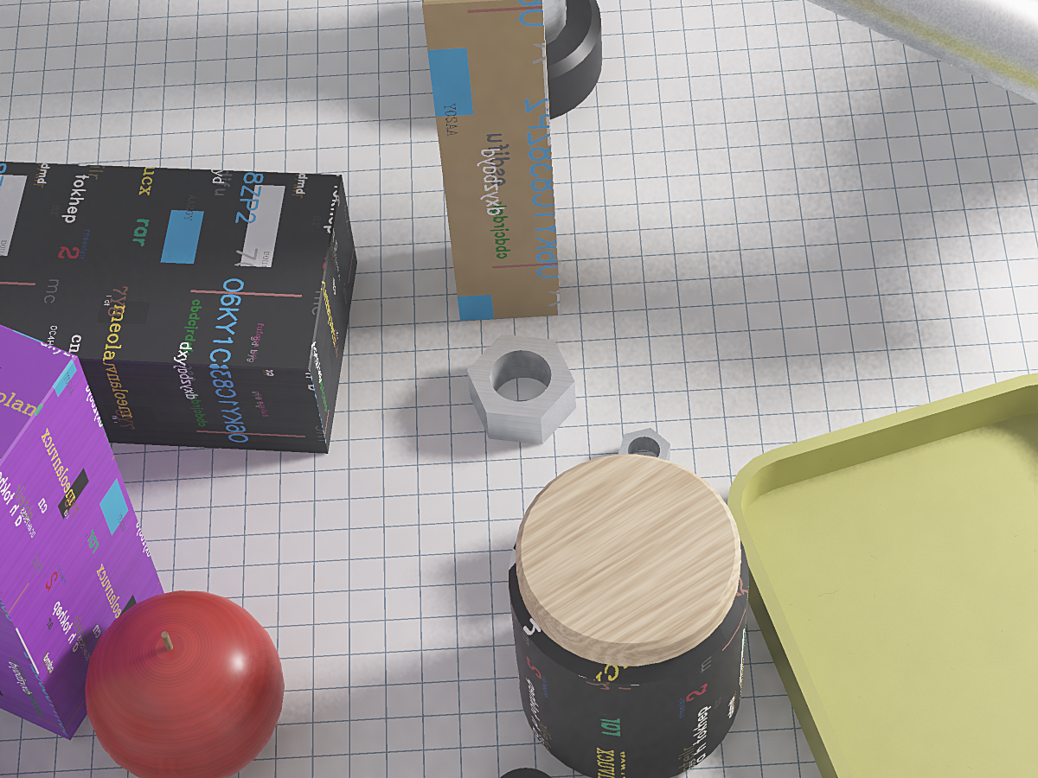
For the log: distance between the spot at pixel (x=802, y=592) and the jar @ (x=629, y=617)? 14.3 centimetres
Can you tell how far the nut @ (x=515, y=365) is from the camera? 98.0 centimetres
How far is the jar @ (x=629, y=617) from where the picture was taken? 80.1 centimetres
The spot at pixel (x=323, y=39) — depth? 109.6 centimetres
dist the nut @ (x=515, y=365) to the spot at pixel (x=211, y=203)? 14.1 centimetres
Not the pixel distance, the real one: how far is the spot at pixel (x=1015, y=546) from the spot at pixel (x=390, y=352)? 26.9 centimetres
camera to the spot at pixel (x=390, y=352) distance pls 99.9 centimetres
